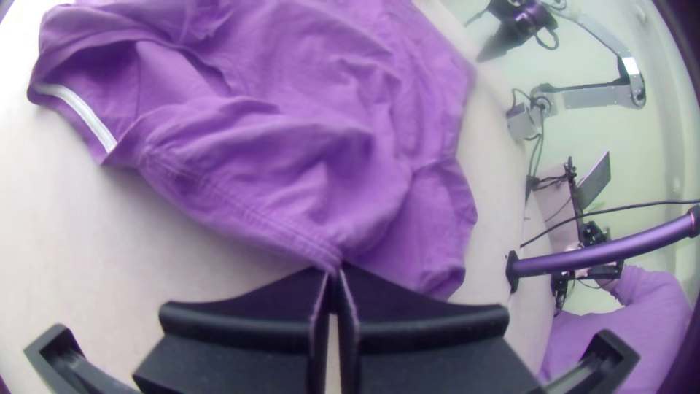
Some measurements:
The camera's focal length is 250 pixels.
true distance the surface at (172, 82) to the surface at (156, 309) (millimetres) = 139
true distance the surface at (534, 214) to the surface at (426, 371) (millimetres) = 553
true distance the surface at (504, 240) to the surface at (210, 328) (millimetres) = 379
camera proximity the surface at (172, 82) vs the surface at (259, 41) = surface at (172, 82)
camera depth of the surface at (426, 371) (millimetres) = 34
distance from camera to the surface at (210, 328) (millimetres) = 37
